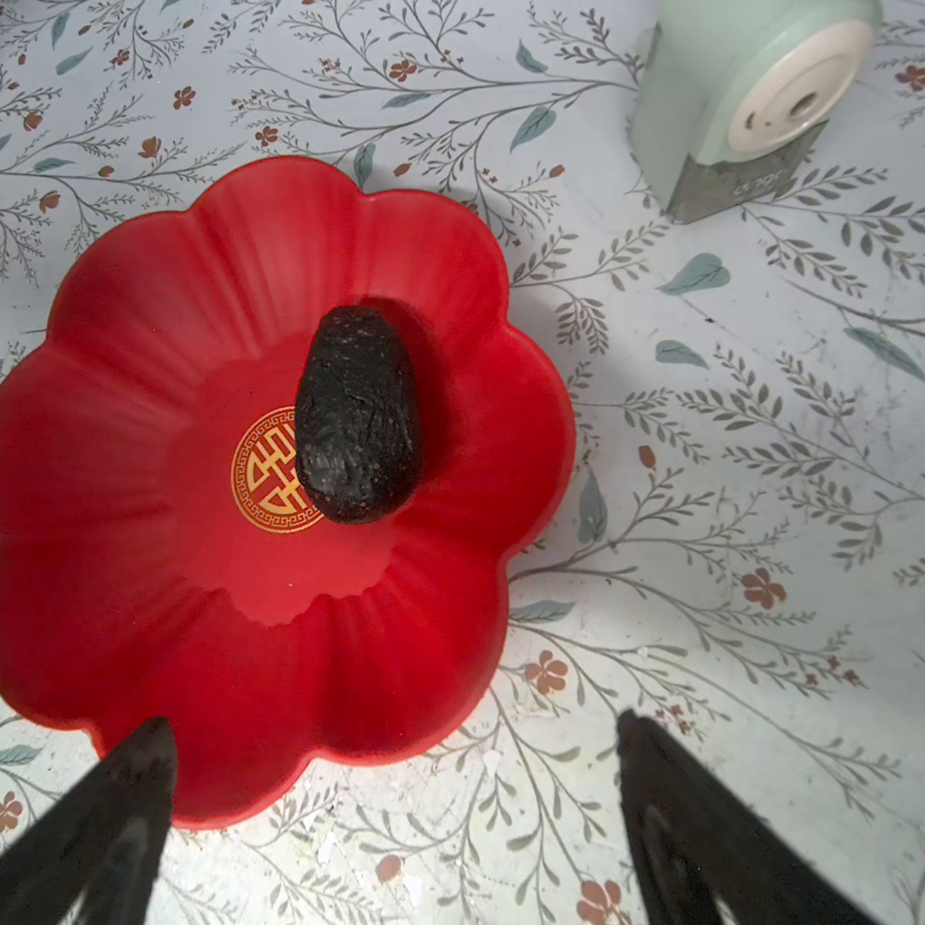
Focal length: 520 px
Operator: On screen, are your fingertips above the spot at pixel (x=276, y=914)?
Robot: yes
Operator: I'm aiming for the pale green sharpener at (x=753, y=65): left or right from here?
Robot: right
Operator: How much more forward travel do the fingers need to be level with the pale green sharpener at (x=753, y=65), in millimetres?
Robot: 153 mm
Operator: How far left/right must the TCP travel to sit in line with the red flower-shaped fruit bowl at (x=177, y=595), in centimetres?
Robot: 10 cm left
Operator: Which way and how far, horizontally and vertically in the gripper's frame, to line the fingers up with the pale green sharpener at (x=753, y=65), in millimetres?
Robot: 125 mm right / 118 mm up
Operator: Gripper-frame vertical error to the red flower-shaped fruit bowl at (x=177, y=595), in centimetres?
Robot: 8 cm down
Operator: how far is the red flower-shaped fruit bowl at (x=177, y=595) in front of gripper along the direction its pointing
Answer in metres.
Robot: 0.13 m
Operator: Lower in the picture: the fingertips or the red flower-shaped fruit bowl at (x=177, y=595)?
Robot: the fingertips
